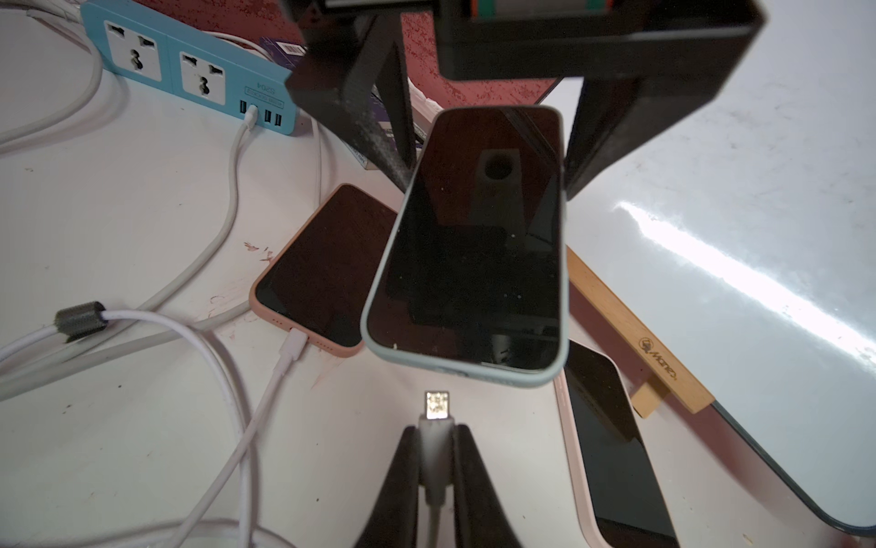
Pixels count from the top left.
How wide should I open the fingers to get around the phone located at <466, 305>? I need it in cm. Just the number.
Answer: 6.9
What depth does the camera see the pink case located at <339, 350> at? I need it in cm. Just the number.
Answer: 18.6
